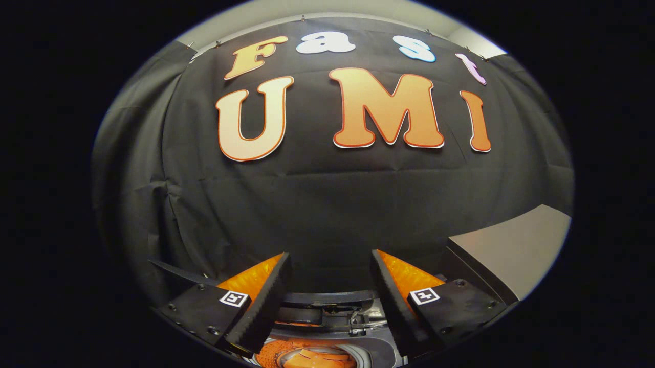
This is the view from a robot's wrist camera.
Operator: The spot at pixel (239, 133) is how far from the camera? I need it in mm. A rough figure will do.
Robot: 459
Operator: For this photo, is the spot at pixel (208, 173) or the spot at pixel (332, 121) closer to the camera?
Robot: spot at pixel (332, 121)
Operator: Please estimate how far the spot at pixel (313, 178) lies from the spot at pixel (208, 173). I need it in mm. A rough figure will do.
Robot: 409
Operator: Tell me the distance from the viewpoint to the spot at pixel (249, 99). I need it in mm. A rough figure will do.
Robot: 442
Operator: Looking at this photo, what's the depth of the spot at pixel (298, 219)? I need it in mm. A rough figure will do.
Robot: 493
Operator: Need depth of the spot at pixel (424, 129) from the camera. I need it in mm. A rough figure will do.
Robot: 421
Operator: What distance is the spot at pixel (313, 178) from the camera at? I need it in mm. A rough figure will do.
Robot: 464
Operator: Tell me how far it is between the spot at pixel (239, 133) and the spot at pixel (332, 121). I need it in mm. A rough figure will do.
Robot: 305
